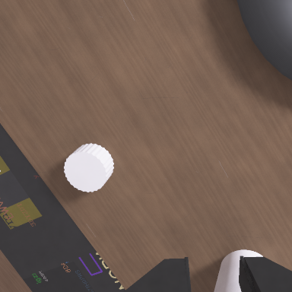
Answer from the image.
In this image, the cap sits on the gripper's left.
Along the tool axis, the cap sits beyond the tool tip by 23 centimetres.
